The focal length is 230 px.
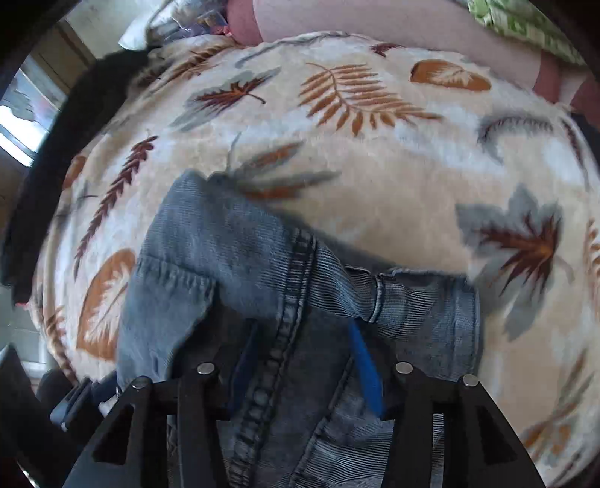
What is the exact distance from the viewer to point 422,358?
105 mm

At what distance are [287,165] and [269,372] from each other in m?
0.158

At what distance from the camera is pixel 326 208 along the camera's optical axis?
0.170 metres

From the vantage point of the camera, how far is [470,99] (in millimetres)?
189

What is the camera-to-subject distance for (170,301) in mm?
114

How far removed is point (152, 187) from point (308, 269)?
20.9 cm

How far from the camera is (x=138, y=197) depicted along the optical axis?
0.215 metres

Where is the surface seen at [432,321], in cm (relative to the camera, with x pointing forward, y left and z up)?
(11.1, -7.5, -4.2)

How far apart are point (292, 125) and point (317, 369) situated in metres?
0.208

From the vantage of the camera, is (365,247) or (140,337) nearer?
(140,337)

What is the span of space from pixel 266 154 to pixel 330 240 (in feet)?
0.335

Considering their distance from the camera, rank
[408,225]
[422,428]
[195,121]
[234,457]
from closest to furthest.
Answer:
[422,428] < [234,457] < [408,225] < [195,121]

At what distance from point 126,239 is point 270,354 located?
0.657 feet

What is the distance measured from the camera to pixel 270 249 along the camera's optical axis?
120 mm

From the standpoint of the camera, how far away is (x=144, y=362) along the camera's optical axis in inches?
4.08

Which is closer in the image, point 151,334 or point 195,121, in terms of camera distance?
point 151,334

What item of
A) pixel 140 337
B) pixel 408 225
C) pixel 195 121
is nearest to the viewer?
pixel 140 337

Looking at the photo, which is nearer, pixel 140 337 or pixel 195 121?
pixel 140 337

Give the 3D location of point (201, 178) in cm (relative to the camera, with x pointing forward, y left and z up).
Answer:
(14.3, 6.7, 4.5)

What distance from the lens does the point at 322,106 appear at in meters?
0.211

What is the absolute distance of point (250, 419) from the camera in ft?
0.309

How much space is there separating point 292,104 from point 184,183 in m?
0.153

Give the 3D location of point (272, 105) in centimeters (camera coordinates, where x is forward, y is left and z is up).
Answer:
(22.7, 3.1, 15.7)
